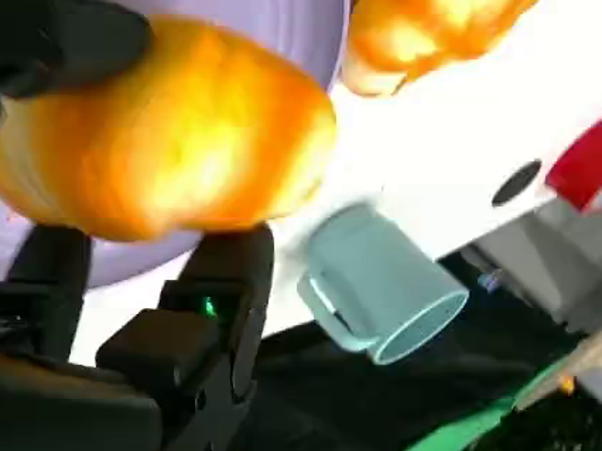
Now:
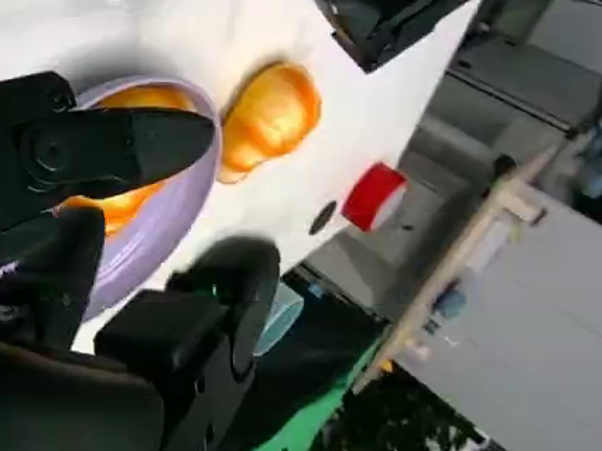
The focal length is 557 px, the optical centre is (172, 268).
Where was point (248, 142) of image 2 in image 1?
[405, 15]
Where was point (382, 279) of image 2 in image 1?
[578, 279]
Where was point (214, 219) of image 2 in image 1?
[343, 163]
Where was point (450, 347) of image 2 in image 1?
out of view
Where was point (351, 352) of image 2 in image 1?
[523, 366]
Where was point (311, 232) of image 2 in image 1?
[495, 202]
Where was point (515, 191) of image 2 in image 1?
out of view
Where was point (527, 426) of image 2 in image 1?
out of view
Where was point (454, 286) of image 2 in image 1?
out of view
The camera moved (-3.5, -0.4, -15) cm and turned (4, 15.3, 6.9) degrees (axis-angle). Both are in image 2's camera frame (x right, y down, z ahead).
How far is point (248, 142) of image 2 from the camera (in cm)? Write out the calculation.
Match in image 1: (405, 15)
Lens distortion: small
Corrected for the turn = (405, 15) rotated by (-4, -15.3, -6.9) degrees = (214, 60)
Parallax in y = 60 - 142 = -82 px
Pixels from centre = 60 - 268 = -208 px
Depth = (focal length × move down - pixels from centre × move ahead) / parallax = (557 × (-0.4) - (-208) × (-15)) / (-82) = (-222.8 - 3120) / (-82) = -3342.8 / (-82) = 40.8 cm
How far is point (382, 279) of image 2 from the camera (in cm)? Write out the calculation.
Match in image 1: (578, 279)
Lens distortion: small
Corrected for the turn = (578, 279) rotated by (-4, -15.3, -6.9) degrees = (385, 280)
Parallax in x = 385 - 382 = 3 px, too small to triangulate
Depth by eye ≈ 204.6 cm
